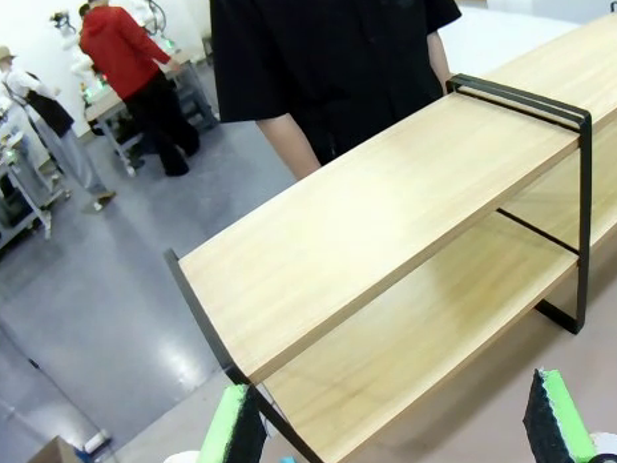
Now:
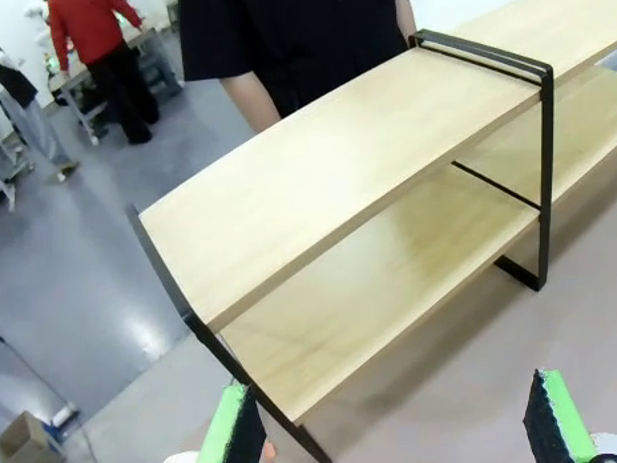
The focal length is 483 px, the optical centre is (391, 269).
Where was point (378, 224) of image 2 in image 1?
[418, 270]
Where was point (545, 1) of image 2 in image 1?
[580, 41]
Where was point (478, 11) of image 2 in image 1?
[511, 46]
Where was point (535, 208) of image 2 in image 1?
[573, 252]
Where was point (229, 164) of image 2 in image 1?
[270, 211]
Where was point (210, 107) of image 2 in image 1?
[247, 141]
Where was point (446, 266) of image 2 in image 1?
[485, 313]
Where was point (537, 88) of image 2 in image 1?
[576, 135]
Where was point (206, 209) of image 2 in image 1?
[248, 257]
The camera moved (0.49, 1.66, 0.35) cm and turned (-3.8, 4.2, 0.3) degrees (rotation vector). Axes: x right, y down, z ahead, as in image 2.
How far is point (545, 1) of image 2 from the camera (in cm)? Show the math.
Same point in image 1: (580, 41)
Lens distortion: too large to triangulate
Depth ~ 62.9 cm
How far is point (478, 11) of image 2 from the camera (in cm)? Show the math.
Same point in image 1: (511, 46)
Lens distortion: too large to triangulate
Depth ~ 147.8 cm
